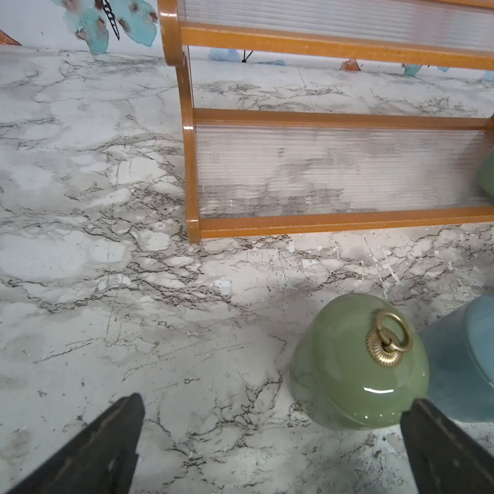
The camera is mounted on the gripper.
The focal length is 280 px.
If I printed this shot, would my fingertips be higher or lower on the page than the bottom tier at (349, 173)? lower
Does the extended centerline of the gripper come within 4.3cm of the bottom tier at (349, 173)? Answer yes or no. no
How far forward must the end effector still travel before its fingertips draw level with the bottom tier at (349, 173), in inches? 12.0
